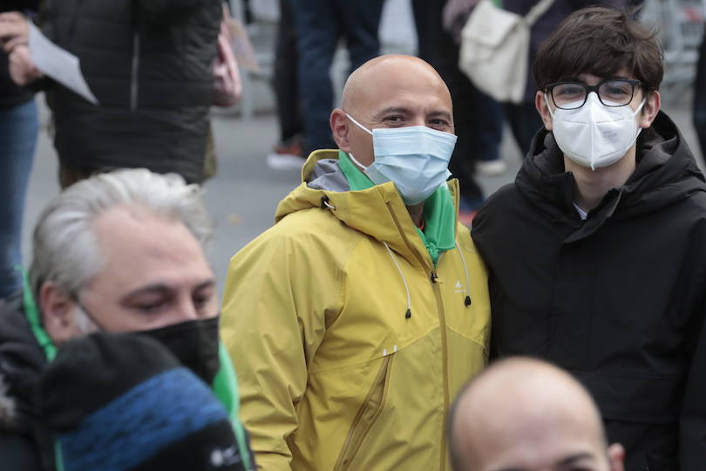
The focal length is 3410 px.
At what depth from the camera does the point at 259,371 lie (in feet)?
22.7

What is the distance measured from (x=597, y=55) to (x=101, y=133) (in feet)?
11.5

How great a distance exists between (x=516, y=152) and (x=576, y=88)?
1412 centimetres

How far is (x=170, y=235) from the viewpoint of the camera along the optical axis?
5.39 m

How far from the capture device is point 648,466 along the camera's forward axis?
7.16m

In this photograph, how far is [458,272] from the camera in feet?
24.4

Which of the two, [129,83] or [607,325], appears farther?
[129,83]

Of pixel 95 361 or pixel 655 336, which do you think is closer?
pixel 95 361

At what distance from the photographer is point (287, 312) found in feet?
23.0

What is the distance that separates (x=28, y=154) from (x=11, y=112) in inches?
9.0

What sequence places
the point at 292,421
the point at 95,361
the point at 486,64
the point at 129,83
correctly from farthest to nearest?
the point at 486,64
the point at 129,83
the point at 292,421
the point at 95,361

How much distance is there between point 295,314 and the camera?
7.04m

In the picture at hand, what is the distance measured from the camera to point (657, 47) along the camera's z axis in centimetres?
797

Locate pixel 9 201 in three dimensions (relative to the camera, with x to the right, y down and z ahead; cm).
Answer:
(-119, -12, 1185)

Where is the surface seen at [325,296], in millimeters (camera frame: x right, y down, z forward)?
(-57, 126, 7085)

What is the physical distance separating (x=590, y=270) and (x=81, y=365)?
287cm

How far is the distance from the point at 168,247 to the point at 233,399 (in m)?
0.26

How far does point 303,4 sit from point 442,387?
10.6 meters

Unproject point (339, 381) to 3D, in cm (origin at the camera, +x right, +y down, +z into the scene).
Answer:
(-3, 30, 711)

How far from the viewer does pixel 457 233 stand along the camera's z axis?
25.0ft

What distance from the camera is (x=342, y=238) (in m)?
7.24

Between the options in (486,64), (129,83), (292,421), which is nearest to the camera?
(292,421)

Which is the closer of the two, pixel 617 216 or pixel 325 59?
pixel 617 216
